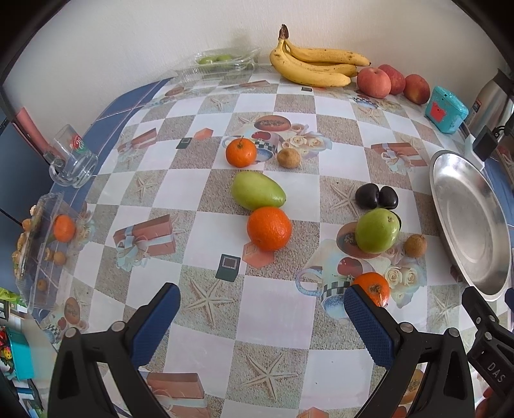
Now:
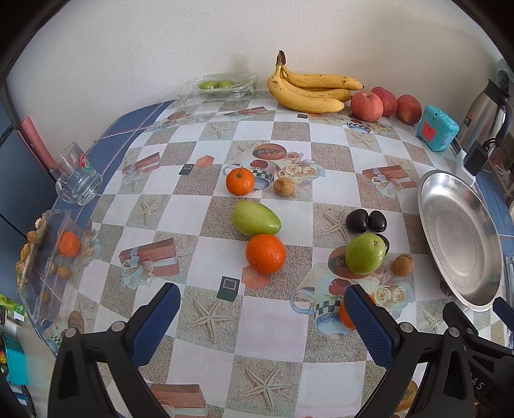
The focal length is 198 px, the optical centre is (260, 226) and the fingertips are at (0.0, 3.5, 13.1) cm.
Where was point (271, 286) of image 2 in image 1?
[275, 264]
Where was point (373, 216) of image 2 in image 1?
[384, 192]
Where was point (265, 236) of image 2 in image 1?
[269, 209]
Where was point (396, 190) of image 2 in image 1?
[406, 167]
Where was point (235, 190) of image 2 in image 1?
[236, 161]
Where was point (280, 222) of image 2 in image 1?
[285, 195]
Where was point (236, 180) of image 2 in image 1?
[237, 151]
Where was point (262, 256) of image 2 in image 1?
[265, 230]
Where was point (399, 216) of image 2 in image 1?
[409, 194]
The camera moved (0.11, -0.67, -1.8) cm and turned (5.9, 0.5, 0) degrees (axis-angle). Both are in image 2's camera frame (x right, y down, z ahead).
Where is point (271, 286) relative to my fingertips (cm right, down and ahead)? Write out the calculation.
In image 1: (275, 264)
Lens distortion: small
Without the rotation = (275, 264) rotated by (-5.9, -0.5, 0) degrees = (274, 286)
Shift in x = 274 − 271 = 3 px, too small to triangulate
Depth by eye ≈ 19.4 cm
Right of the camera = (x − centre x) × depth ÷ focal length = (271 − 260) × 19.4 ÷ 198 = 1.1 cm
Down from the camera = (y − centre y) × depth ÷ focal length = (286 − 226) × 19.4 ÷ 198 = 5.9 cm
From the fingertips = (right, down, depth) − fingertips = (1.1, 5.9, 19.4) − (0.0, 3.5, 13.1) = (1.1, 2.4, 6.3) cm
Between the fingers? no
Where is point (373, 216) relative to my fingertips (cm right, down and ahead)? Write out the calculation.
In image 1: (384, 192)
Lens distortion: too large to triangulate
Depth by eye ≈ 20.3 cm
Right of the camera ≈ 13.2 cm
Down from the camera ≈ -1.1 cm
From the fingertips = (right, down, depth) − fingertips = (13.2, -1.1, 20.3) − (0.0, 3.5, 13.1) = (13.2, -4.6, 7.2) cm
Between the fingers? no
